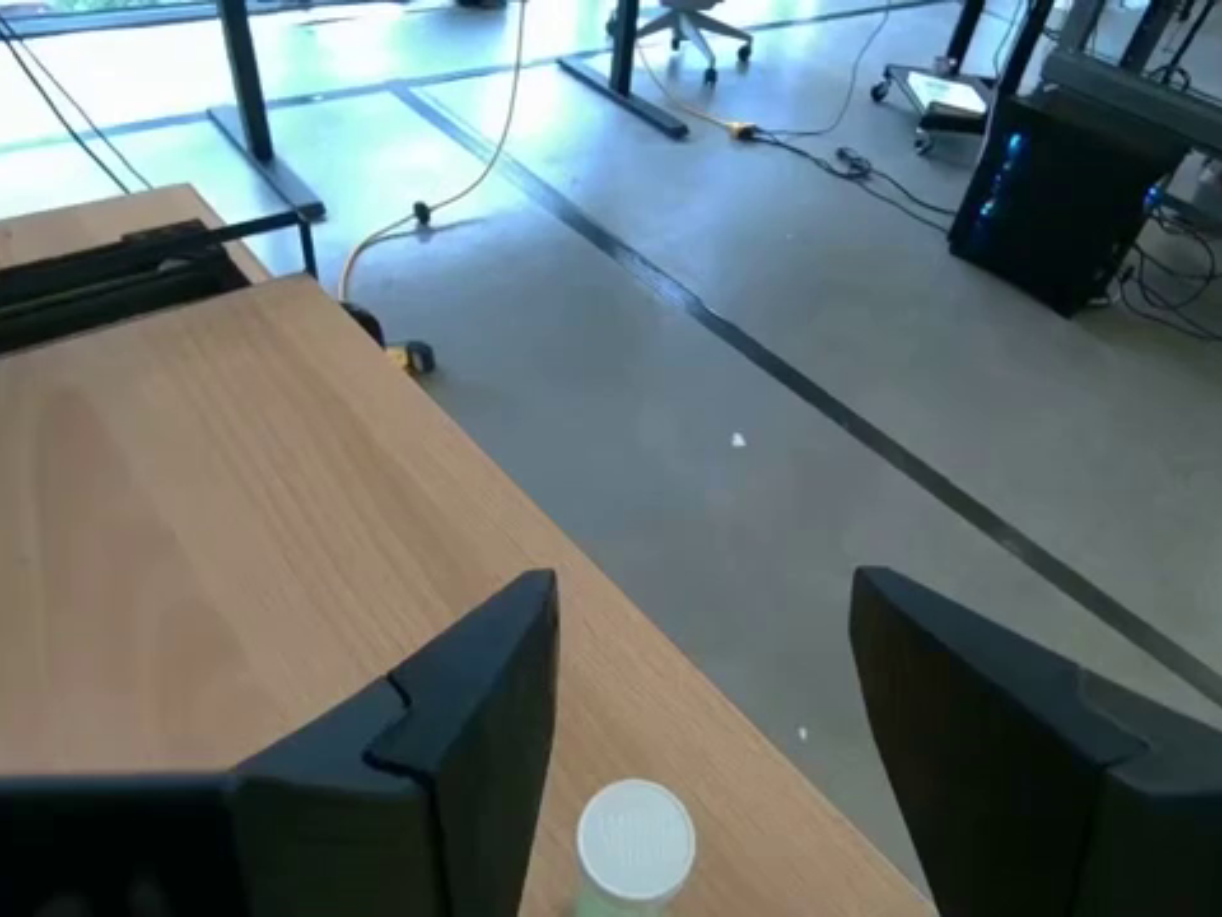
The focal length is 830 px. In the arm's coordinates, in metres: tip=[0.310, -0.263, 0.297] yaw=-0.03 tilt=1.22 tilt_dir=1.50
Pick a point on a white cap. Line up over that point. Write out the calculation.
White cap: at (637, 836)
Going straight down, the gripper lands at: (634, 890)
Gap right in the picture ≈ 0.001 m
Gap up in the picture ≈ 0.010 m
Picture right, in the arm's axes = (cos(yaw), sin(yaw)) = (cos(-0.03), sin(-0.03)) = (1.000, -0.030)
Picture up, in the arm's axes = (-sin(yaw), cos(yaw)) = (0.030, 1.000)
Move = gap right · picture right + gap up · picture up = 0.001 · (1.000, -0.030) + 0.010 · (0.030, 1.000) = (0.001, 0.010) m
New position = tip + move = (0.310, -0.263) + (0.001, 0.010) = (0.311, -0.253) m
Distance to move = √(0.001² + 0.010²) = 0.010 m
Lined up already (within 0.02 m)? 0.010 < 0.02, so yes
